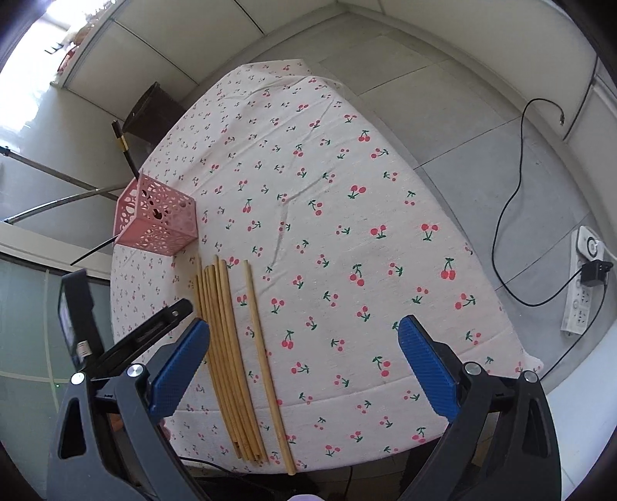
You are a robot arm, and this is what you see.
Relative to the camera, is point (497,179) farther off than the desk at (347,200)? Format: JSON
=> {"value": true}
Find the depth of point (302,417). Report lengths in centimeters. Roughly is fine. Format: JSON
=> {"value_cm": 19}
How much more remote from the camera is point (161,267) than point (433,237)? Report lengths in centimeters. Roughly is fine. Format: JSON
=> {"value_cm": 16}
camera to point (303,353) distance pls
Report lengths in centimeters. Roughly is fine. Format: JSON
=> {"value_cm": 20}
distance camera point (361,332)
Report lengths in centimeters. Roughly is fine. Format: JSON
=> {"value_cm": 18}
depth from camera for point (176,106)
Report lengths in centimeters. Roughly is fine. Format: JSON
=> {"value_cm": 77}
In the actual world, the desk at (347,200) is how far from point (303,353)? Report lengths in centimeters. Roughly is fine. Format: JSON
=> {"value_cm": 15}
